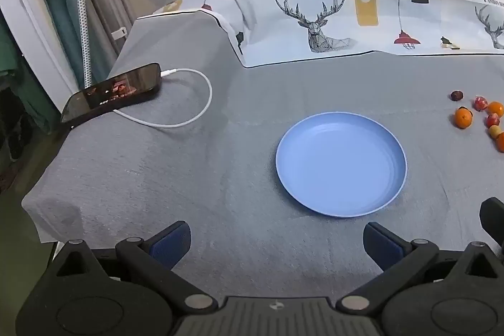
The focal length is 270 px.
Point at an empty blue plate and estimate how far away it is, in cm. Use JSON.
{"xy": [341, 164], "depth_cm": 41.2}
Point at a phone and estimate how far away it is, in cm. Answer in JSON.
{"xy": [113, 92], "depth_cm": 31.3}
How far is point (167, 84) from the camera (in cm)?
34.9
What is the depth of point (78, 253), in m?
0.073
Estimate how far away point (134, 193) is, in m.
0.257
